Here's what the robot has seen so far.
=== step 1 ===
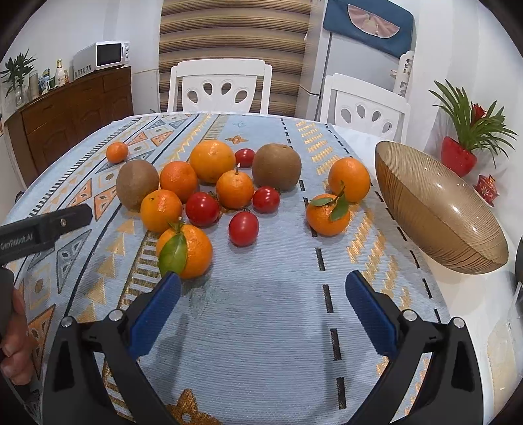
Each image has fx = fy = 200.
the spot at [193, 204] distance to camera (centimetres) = 18
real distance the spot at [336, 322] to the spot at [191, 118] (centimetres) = 53
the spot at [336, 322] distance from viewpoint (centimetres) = 13
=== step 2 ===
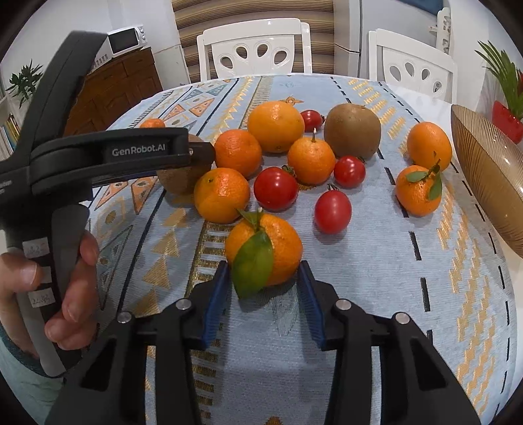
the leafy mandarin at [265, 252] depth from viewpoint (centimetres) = 10
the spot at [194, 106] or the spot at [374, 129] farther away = spot at [194, 106]
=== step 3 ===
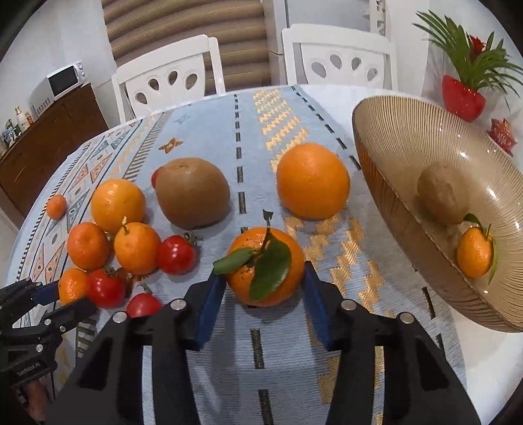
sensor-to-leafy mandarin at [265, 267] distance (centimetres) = 10
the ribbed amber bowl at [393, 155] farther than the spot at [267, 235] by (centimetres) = 6
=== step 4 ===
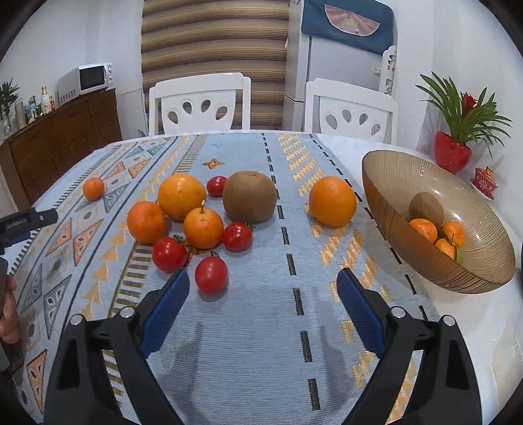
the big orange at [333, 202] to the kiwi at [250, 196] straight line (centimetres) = 9
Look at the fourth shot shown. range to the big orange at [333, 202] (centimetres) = 21
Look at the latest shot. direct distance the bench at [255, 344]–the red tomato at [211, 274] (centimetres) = 6
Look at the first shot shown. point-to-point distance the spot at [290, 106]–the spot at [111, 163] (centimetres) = 164
